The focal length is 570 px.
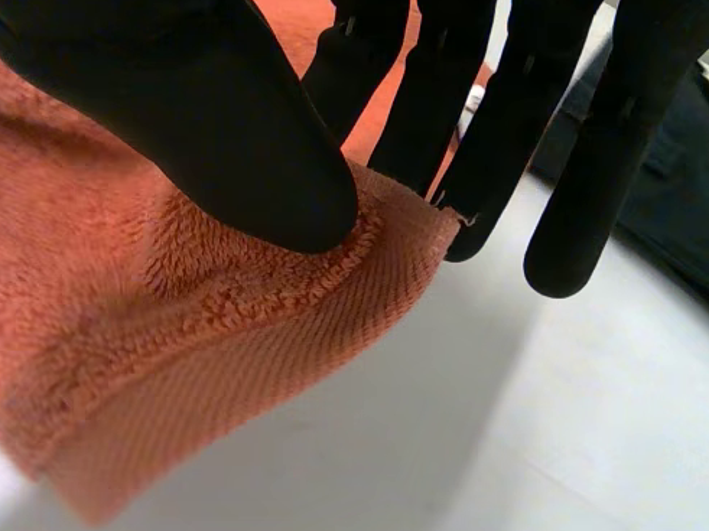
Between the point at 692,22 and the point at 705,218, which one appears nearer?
the point at 692,22

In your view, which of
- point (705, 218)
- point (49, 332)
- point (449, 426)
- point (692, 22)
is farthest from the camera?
point (705, 218)

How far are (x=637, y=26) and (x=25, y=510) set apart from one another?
15.8 cm

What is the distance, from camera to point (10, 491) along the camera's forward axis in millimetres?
124

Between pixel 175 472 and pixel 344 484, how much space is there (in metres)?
0.04

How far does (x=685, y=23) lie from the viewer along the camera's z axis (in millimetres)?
98

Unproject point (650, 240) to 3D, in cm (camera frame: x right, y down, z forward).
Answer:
(12.6, -1.1, 23.5)

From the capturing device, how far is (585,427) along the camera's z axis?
0.582 ft

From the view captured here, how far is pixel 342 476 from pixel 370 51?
10.6 centimetres

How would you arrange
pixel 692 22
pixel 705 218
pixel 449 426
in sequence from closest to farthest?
pixel 692 22 → pixel 449 426 → pixel 705 218

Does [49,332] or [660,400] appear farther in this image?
[660,400]

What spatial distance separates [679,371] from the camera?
205 mm

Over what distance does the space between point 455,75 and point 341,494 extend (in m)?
0.11

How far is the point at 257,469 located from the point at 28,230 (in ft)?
0.27

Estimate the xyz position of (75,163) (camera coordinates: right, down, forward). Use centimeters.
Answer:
(-7.5, -2.7, 15.7)

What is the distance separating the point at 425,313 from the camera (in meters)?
0.18

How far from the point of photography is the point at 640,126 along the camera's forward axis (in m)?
0.11

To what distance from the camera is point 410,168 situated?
0.13 m

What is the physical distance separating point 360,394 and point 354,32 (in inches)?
3.70

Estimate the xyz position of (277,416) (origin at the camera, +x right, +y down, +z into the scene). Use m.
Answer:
(-0.020, 0.039, 0.149)

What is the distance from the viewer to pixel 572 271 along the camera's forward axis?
0.380 ft

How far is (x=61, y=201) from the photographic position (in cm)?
15.0
